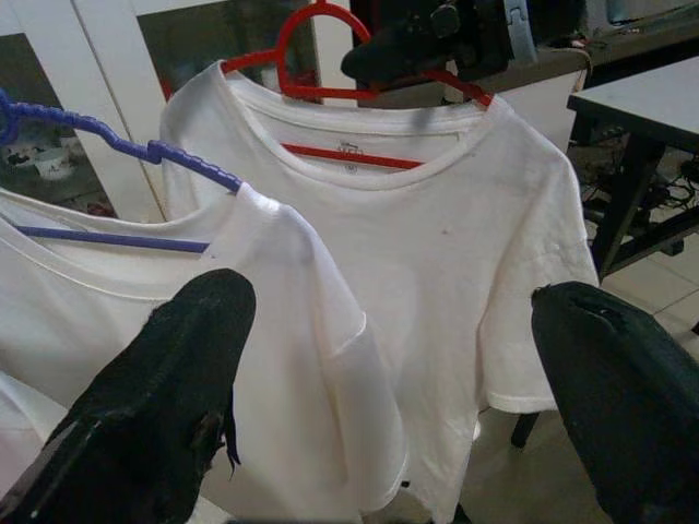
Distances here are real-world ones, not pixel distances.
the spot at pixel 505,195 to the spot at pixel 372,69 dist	5.2 in
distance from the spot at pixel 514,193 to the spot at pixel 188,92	10.9 in
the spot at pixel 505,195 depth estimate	12.9 in
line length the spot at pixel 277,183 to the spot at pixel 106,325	6.9 in
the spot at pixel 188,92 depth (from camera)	14.6 in
